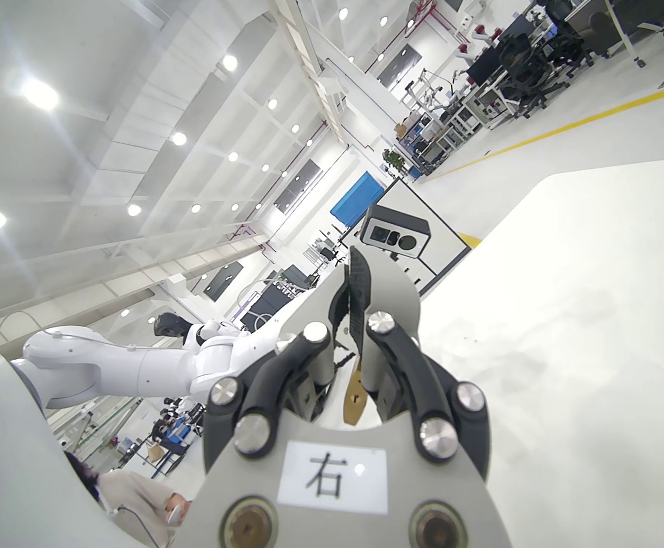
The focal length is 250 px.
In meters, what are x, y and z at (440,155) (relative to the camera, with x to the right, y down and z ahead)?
(2.545, -2.738, 5.568)

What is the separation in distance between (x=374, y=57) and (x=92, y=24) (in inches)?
227.62

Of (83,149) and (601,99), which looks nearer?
(601,99)

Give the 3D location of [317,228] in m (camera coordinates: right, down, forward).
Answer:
(-0.294, -1.121, 6.134)

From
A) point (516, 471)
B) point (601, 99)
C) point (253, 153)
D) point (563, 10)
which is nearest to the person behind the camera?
point (516, 471)

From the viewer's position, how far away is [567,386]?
0.219 m

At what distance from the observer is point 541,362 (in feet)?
0.843

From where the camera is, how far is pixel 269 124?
4779mm

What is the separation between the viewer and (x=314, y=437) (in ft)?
0.211

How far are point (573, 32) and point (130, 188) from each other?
6.267 meters

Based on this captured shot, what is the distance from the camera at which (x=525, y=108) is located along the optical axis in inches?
142.14

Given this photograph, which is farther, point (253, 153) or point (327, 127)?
point (327, 127)

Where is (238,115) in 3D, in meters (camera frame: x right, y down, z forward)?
(-1.556, -2.692, 4.044)

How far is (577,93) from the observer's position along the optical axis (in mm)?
2400

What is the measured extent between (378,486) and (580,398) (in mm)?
262

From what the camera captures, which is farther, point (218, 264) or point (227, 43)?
point (218, 264)

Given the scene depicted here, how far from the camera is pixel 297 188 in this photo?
6.193 m

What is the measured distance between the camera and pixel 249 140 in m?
4.706

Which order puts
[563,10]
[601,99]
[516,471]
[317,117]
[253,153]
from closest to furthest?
[516,471]
[601,99]
[563,10]
[253,153]
[317,117]

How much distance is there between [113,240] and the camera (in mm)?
3882

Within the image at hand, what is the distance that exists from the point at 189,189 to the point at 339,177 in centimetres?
335.3

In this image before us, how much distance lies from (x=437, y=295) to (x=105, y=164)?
3972 mm

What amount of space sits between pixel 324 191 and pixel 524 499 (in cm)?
628.9
